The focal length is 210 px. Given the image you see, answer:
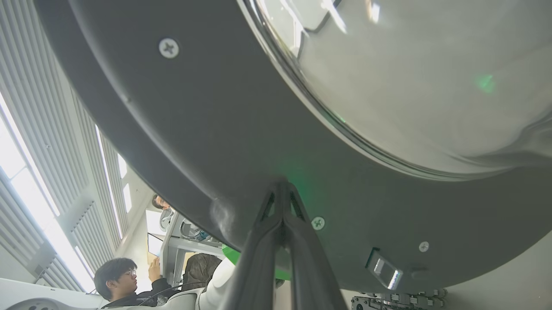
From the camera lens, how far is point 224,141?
0.11 m

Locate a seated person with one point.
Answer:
(114, 275)
